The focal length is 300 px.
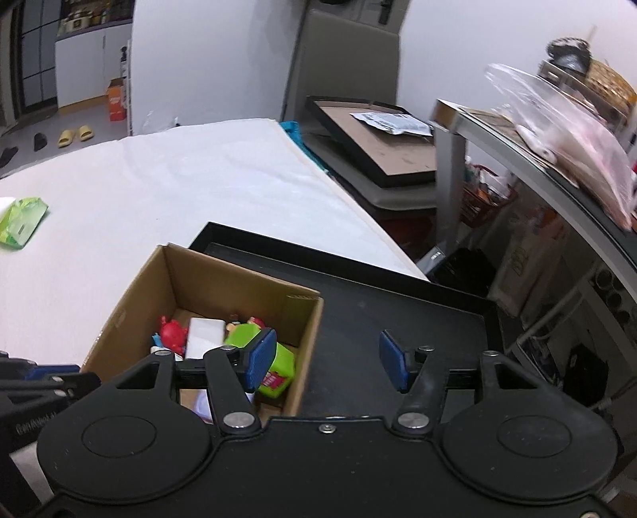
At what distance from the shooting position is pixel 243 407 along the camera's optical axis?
0.062m

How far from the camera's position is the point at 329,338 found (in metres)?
0.320

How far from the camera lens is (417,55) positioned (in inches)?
31.46

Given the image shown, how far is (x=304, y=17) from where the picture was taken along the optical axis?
1211mm

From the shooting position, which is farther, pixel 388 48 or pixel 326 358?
pixel 388 48

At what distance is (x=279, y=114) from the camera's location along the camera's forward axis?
1.619m

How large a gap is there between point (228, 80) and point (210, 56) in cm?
18.4

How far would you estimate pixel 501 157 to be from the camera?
1.040 ft

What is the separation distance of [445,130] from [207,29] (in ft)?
4.584

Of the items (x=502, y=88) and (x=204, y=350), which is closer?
(x=204, y=350)

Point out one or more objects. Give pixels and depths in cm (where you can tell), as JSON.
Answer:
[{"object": "box", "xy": [139, 287], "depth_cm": 20.8}, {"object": "green tin", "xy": [275, 373]}]

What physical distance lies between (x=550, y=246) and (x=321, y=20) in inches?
32.80

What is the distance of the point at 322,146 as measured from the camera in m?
0.720

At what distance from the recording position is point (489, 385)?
6.7cm

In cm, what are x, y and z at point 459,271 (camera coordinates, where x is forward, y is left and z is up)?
(73.0, -34.8, -2.4)

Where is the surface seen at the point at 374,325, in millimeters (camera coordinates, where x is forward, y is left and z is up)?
(343, -56, -74)

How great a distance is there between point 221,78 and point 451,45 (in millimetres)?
1150

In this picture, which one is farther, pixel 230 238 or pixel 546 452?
pixel 230 238
